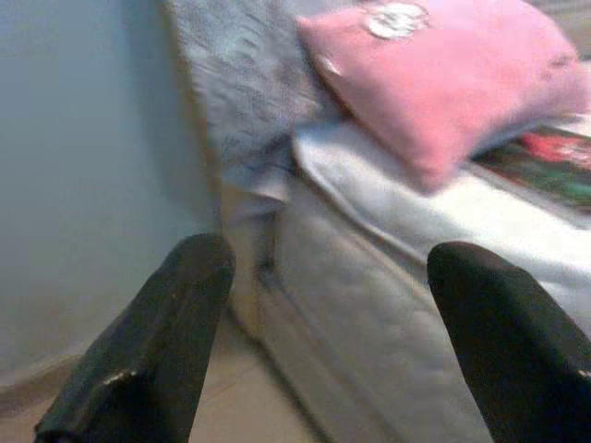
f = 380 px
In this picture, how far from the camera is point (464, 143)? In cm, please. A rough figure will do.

45 cm

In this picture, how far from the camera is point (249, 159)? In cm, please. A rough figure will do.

56 cm

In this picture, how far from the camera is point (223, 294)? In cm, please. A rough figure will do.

9 cm

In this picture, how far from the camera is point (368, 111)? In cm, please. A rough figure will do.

48 cm

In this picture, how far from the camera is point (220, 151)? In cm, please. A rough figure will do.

53 cm

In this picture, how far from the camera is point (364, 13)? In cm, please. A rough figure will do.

49 cm

